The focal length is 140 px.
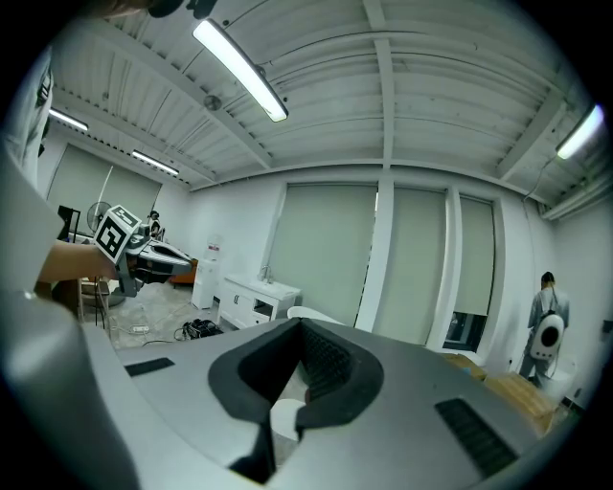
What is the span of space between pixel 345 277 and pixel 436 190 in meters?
1.778

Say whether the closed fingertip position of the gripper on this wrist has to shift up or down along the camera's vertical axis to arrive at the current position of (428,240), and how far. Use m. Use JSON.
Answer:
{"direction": "up", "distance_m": 0.122}

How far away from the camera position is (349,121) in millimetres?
1337

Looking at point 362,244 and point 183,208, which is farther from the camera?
point 183,208

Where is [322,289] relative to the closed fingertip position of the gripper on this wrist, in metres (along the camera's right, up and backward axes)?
(0.250, -0.554, -1.862)

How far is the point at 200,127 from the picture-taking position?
5.250 feet

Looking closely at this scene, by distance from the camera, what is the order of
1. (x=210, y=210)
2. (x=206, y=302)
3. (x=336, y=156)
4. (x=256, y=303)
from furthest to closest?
(x=210, y=210)
(x=206, y=302)
(x=336, y=156)
(x=256, y=303)

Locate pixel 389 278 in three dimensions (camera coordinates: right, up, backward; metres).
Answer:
(1.046, -0.396, -1.627)

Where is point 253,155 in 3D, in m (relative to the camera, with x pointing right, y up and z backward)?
(-0.821, 1.448, -2.020)

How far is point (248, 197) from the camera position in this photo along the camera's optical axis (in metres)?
2.723

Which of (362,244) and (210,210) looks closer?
(362,244)

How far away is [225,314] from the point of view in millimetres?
1775

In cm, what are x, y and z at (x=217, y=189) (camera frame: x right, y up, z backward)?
(-228.9, 148.3, -334.5)

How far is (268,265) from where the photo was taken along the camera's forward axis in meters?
2.394

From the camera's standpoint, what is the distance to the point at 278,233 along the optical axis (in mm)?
2432

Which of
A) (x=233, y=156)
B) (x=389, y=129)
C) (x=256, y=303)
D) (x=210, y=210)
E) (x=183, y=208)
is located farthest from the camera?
(x=183, y=208)

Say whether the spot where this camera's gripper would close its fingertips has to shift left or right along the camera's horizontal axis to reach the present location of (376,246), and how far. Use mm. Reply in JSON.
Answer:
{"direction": "right", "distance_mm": 881}

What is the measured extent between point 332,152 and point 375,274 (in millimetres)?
1790

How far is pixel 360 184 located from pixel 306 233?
1.125 m

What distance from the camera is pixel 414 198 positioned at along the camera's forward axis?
5.426 ft

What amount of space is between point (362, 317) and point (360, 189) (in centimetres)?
175.9

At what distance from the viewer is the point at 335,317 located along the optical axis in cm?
182.1

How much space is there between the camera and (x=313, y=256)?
2.109m

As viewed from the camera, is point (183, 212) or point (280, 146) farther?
point (183, 212)

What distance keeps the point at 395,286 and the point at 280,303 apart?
4.557 ft

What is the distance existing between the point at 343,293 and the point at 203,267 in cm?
223.1

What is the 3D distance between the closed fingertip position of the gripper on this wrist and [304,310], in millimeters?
1693
